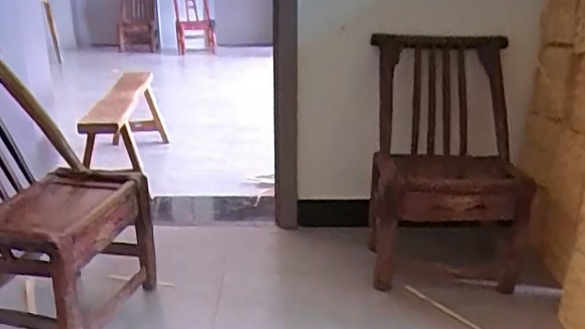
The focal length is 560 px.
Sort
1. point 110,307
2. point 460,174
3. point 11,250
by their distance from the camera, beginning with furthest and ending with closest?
point 460,174, point 110,307, point 11,250

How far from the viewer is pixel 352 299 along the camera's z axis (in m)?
1.53

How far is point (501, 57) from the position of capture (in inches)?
62.77

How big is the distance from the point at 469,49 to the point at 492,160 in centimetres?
33.6

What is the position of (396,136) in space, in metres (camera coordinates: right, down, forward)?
(0.285, -0.076, 1.549)

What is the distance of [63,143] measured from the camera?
1544mm

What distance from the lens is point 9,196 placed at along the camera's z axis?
4.588 feet

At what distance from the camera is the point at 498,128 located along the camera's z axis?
1.59 m

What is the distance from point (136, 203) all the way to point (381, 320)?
0.70 meters

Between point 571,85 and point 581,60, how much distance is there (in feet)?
0.24

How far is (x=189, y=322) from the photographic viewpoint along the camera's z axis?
1.42 meters

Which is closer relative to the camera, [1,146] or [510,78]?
[1,146]

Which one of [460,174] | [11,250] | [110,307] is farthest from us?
[460,174]

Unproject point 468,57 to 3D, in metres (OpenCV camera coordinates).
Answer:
(0.510, -0.310, 1.633)

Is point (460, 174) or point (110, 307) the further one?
point (460, 174)

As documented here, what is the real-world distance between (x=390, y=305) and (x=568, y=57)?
0.84m

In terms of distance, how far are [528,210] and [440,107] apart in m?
0.38

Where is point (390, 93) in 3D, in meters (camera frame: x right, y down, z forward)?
(0.263, -0.190, 1.518)

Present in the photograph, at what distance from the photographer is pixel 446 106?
1.59 meters

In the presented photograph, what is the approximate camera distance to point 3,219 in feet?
4.36

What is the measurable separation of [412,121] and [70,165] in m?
0.95

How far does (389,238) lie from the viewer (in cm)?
158.0

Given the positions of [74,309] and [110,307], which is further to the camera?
[110,307]
